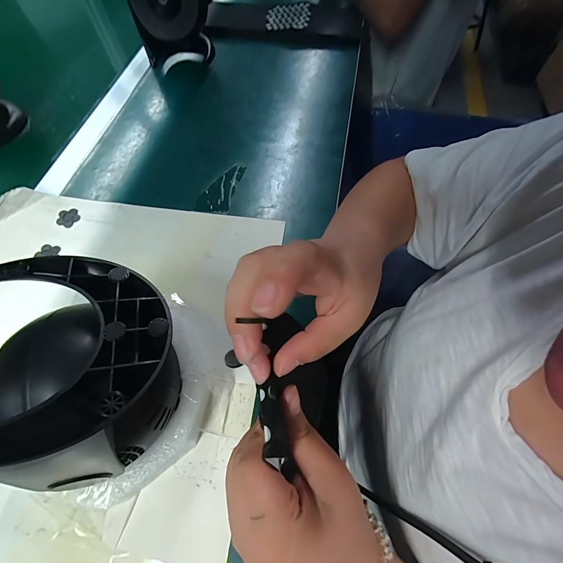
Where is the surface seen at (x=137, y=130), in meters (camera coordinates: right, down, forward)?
(-0.213, -0.223, 0.448)

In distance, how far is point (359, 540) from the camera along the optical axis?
0.165 metres

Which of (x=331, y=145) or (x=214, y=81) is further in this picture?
(x=214, y=81)

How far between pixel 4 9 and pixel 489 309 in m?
1.732

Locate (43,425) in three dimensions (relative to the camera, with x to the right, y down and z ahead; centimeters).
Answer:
(-10.8, 6.5, 13.7)

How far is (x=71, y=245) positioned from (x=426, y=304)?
0.381 m

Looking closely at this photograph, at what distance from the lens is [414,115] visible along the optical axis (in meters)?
0.725

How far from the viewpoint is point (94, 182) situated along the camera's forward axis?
0.399 meters

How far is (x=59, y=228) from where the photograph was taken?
0.359 meters

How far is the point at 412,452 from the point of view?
226mm

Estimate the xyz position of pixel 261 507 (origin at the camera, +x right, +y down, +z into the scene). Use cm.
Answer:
(-0.9, 10.4, 13.9)

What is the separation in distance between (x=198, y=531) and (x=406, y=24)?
89.8cm

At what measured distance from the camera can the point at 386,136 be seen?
0.762 meters

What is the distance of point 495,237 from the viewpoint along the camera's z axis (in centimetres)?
22.4

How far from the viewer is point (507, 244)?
0.707 ft

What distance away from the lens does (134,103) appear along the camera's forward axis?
1.541 feet

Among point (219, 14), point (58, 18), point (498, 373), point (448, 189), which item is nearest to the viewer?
point (498, 373)

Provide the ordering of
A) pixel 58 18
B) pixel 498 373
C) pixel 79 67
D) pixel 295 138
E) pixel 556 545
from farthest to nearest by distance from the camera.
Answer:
pixel 79 67, pixel 58 18, pixel 295 138, pixel 498 373, pixel 556 545

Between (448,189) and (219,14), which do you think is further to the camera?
(219,14)

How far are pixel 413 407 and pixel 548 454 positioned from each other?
82mm

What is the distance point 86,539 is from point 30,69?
5.841 feet

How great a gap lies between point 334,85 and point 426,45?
306 millimetres
